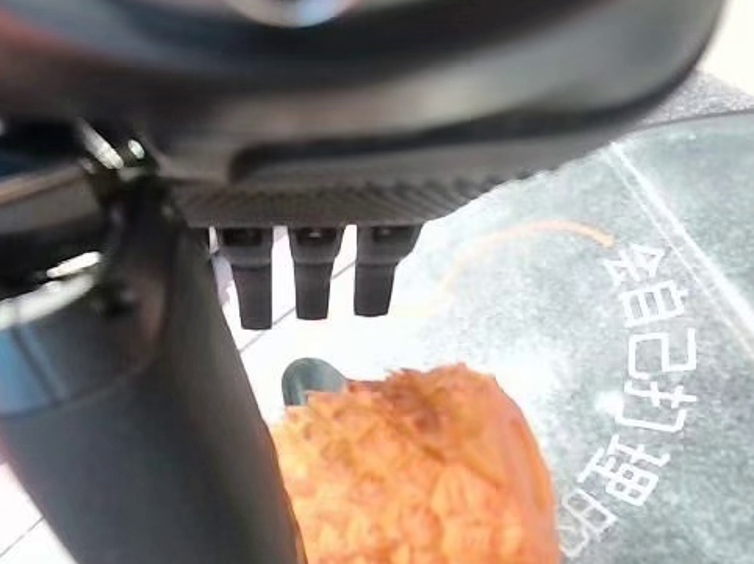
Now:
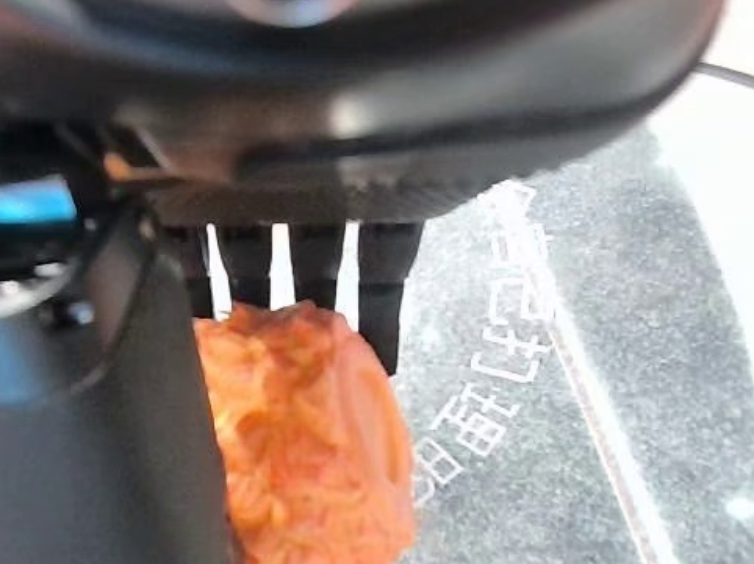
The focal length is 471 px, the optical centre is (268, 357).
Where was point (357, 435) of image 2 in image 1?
[487, 470]
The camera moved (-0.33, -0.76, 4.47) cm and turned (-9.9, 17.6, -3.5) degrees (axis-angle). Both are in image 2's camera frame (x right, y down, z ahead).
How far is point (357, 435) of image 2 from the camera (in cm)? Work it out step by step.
In image 1: (487, 470)
Lens distortion: small
Corrected for the turn = (487, 470) rotated by (9.9, -17.6, 3.5) degrees = (321, 388)
Disparity in y = 388 - 435 = -47 px
Pixels from centre = 388 - 357 = 31 px
Depth = (focal length · move down - pixels from centre · move ahead) / disparity = (471 · (-0.76) - 31 · 4.47) / (-47) = (-357.96 - 138.57) / (-47) = -496.53 / (-47) = 10.6 cm
